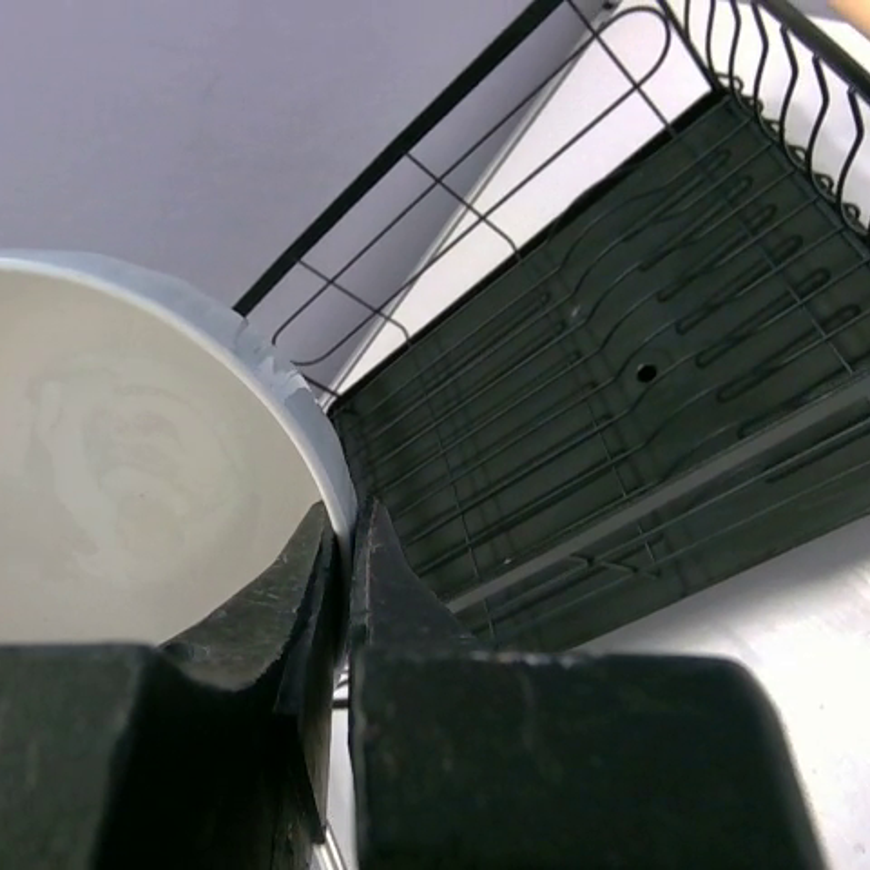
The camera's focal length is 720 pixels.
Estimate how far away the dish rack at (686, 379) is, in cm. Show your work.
Physical size: about 34.4 cm
Opposite edges: (476, 58), (800, 543)
Apparent size = sqrt((800 - 476)^2 + (543 - 58)^2) = 583 px
Depth = focal length * physical size / apparent size = 720 * 34.4 / 583 = 42.5 cm
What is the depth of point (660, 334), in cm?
47.8
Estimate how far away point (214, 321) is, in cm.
12.3
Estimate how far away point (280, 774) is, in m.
0.061
